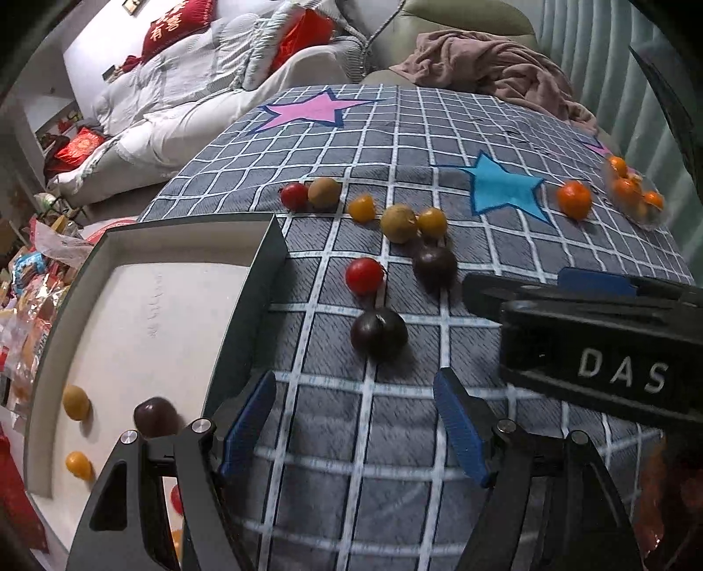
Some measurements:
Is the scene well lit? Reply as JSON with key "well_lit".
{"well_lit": true}

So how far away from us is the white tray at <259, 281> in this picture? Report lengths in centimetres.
14.9 cm

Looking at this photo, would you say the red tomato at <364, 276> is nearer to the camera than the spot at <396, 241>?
Yep

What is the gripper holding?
Nothing.

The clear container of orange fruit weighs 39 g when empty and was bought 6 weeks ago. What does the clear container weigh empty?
The clear container weighs 39 g when empty.

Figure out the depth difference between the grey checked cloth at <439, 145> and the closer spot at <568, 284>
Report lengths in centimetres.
14.1 cm

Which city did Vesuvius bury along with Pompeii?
Herculaneum was also buried by the eruption of Vesuvius in AD 79.

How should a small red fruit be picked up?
Close the jaws gently around its sides, so it isn't crushed and doesn't roll away.

